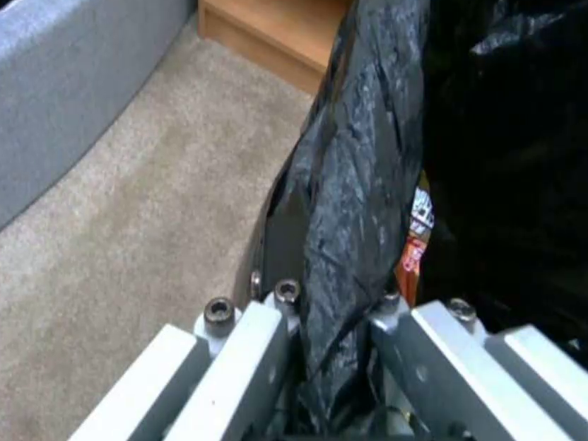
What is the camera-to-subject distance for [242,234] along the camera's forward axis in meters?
0.528

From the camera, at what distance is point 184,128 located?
1.979ft

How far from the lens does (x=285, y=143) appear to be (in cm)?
63.2

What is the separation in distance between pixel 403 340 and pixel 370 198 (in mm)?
31

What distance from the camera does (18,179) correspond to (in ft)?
1.456

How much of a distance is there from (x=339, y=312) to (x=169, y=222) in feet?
1.517

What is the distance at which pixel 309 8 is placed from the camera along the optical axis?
0.725 m

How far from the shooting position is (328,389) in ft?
0.304

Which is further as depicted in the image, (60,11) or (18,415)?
(60,11)

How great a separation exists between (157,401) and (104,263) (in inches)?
18.05

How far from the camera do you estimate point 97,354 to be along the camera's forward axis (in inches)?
16.20

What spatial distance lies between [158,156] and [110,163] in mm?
74

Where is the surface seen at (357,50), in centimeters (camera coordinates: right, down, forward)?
(2.1, -4.1, 11.1)

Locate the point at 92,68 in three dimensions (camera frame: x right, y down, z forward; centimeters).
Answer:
(-29.6, -16.8, 49.1)

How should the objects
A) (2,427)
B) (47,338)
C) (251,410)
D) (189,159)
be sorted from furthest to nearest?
(189,159) → (47,338) → (2,427) → (251,410)

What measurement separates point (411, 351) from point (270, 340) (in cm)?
3.6

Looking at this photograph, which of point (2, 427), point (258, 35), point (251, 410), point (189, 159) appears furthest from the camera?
point (258, 35)

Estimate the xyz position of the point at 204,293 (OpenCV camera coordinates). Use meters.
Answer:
(-0.123, 0.075, 0.473)

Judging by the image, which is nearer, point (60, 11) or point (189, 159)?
point (60, 11)

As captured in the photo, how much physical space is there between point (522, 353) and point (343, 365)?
0.041 m

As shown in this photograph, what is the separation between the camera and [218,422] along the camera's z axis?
6.4 centimetres

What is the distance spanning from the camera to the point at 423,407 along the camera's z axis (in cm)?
8.6

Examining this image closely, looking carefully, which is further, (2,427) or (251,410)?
(2,427)
